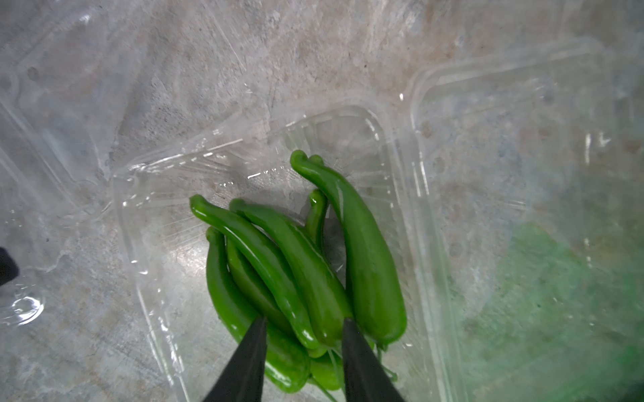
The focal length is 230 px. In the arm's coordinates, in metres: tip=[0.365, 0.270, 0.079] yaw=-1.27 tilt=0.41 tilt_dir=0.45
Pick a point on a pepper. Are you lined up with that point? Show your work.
Pepper: at (372, 275)
Going straight down, the gripper lands at: (313, 311)
Error right in the image ≈ 0.027 m
Error up in the image ≈ 0.018 m
Image right, in the arm's axes = (cos(yaw), sin(yaw)) = (cos(-1.27), sin(-1.27)) = (0.296, -0.955)
Image up, in the arm's axes = (-sin(yaw), cos(yaw)) = (0.955, 0.296)
Move = error right × image right + error up × image up = 0.027 × (0.296, -0.955) + 0.018 × (0.955, 0.296) = (0.025, -0.020) m
New position = tip + move = (0.365, 0.270) + (0.025, -0.020) = (0.390, 0.250) m
Length of the move = √(0.025² + (-0.020)²) = 0.032 m
Lined up (within 0.02 m)? 0.032 ≥ 0.02, so no
